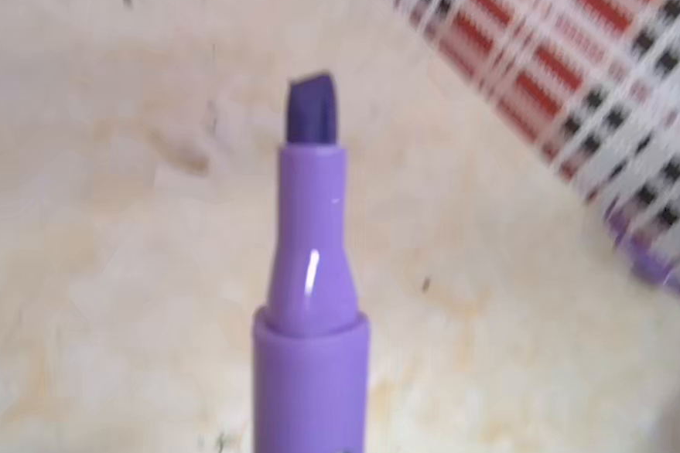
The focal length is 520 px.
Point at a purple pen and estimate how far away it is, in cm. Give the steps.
Location: (309, 321)
Edges: (253, 414), (364, 414)
Size in pixels = 364 - 253 = 111 px
True size ~ 1.3 cm
Distance = focal length * true size / size in pixels = 520 * 1.3 / 111 = 6.1 cm
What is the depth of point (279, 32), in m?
0.509
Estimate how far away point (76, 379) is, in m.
0.241
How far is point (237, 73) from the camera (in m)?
0.441
